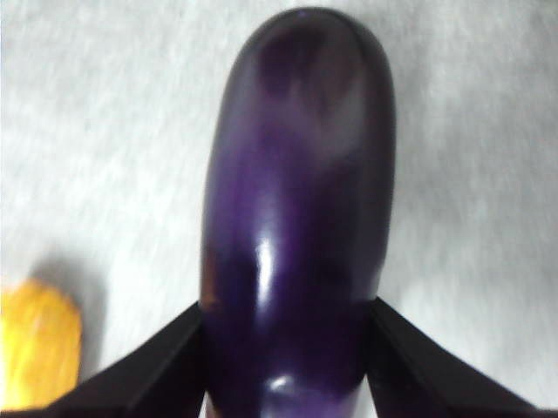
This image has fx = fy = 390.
Let me know the depth of the surface at x=134, y=226.
Answer:
15.8 centimetres
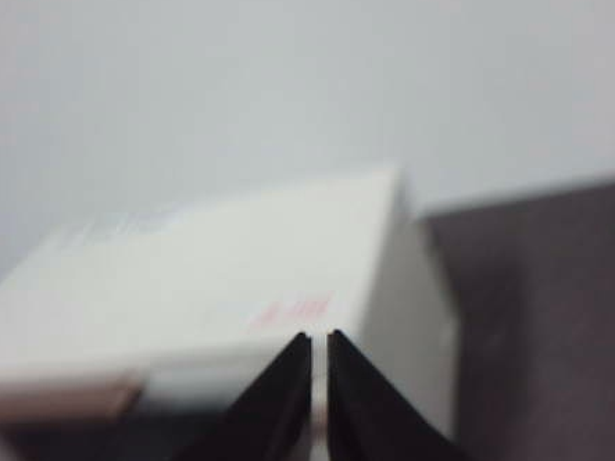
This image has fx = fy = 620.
Let me know the depth of the surface at x=319, y=400.
Answer:
33.7 centimetres
